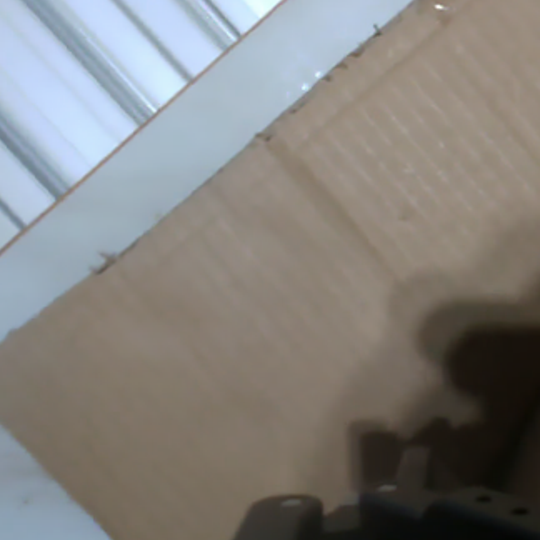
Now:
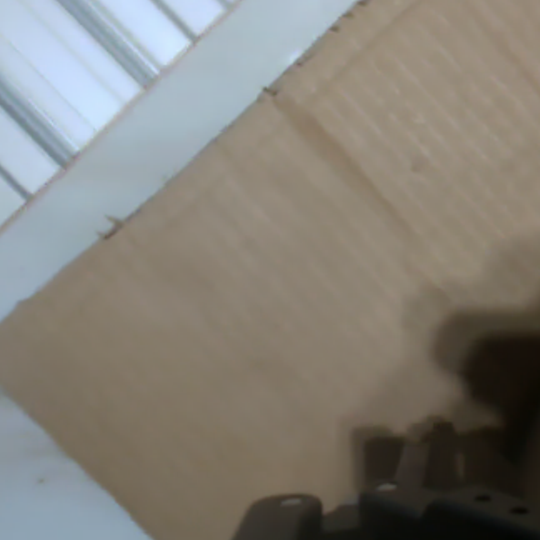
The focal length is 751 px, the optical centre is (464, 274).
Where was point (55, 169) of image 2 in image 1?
[50, 200]
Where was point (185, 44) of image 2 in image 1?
[182, 84]
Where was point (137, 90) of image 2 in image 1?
[133, 128]
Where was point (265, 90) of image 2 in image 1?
[258, 136]
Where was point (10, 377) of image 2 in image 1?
[0, 403]
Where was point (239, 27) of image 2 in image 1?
[234, 70]
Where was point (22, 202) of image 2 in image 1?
[17, 232]
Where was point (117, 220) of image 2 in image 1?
[109, 256]
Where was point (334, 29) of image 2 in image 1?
[327, 78]
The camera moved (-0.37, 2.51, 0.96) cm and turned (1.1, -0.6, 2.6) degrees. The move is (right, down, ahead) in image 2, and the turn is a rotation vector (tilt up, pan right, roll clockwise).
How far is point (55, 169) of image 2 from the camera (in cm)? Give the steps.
In image 1: (50, 200)
Lens distortion: small
Corrected for the turn = (50, 200) rotated by (-1.1, 0.6, -2.6) degrees = (58, 233)
Parallax in y = 233 - 169 = 64 px
Pixels from centre = 233 - 274 = -41 px
Depth = (focal length × move down - pixels from centre × move ahead) / parallax = (751 × 2.51 - (-41) × 0.96) / 64 = (1885.01 - (-39.36)) / 64 = 1924.37 / 64 = 30.1 cm
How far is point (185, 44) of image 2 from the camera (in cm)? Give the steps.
In image 1: (182, 84)
Lens distortion: small
Corrected for the turn = (182, 84) rotated by (-1.1, 0.6, -2.6) degrees = (184, 113)
Parallax in y = 113 - 44 = 69 px
Pixels from centre = 113 - 274 = -161 px
Depth = (focal length × move down - pixels from centre × move ahead) / parallax = (751 × 2.51 - (-161) × 0.96) / 69 = (1885.01 - (-154.56)) / 69 = 2039.57 / 69 = 29.6 cm
